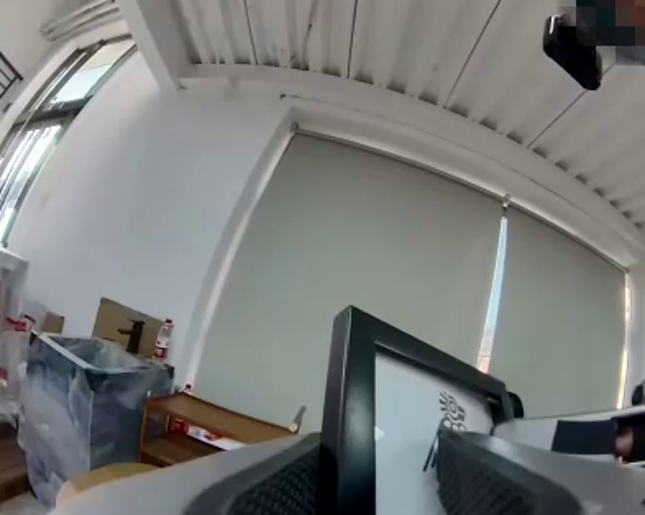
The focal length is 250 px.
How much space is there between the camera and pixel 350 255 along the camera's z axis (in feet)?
5.517

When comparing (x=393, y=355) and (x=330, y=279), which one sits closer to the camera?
(x=393, y=355)

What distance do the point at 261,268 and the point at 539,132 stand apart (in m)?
2.374

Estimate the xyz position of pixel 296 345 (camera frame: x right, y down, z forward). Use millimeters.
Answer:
(-176, 531, 1484)

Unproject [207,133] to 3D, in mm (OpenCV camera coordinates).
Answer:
(-886, -945, 1864)

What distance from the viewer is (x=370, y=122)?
185.9cm

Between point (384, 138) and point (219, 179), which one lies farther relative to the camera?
point (384, 138)

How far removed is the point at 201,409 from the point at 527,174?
2814mm

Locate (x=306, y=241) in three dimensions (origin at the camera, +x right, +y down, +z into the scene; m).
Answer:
(-0.111, -0.106, 1.729)

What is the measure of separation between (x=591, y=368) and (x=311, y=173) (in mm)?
2965

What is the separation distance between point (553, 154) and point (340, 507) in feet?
8.756

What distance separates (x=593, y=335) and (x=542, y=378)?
815 millimetres

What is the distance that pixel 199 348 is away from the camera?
1.465m

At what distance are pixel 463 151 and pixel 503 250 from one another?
2.813ft

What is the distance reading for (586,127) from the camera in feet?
3.881

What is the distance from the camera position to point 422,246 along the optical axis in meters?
1.686

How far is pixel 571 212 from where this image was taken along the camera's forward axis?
1569mm

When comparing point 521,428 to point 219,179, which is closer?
point 521,428

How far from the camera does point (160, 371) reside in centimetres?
110.8

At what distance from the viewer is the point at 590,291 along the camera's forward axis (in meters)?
1.478

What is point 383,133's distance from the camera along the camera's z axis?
188.9cm
